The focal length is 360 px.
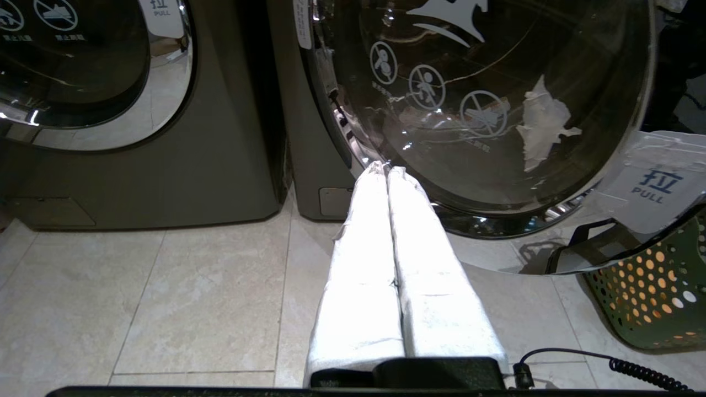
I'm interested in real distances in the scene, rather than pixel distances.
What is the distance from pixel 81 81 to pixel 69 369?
55.7 cm

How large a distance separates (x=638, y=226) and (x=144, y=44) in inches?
26.98

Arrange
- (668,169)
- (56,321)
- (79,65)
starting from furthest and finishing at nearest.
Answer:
1. (56,321)
2. (79,65)
3. (668,169)

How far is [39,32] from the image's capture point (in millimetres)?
552

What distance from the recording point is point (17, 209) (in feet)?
2.732

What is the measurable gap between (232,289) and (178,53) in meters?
0.504

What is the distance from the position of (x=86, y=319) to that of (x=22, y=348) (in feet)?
0.379

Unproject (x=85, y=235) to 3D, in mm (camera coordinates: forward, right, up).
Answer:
(900, -677, -90)

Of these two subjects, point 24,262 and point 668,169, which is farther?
point 24,262

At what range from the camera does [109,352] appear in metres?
0.725

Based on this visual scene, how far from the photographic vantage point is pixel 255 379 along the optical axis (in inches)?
27.40

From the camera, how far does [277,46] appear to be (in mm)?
595

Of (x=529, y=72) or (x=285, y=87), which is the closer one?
(x=529, y=72)

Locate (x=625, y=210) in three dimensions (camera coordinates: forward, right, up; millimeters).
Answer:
(295, 227, -9)

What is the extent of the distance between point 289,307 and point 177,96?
48.5 centimetres

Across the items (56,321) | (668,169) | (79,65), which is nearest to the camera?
(668,169)

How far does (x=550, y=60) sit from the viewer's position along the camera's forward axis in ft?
1.003

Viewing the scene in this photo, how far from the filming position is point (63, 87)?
0.623 meters

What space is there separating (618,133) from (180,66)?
23.98 inches

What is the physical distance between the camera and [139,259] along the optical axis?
860mm

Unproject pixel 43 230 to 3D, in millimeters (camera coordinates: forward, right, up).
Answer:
(899, -782, -78)

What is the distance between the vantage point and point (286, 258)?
2.874ft

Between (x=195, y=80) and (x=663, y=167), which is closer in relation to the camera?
(x=663, y=167)
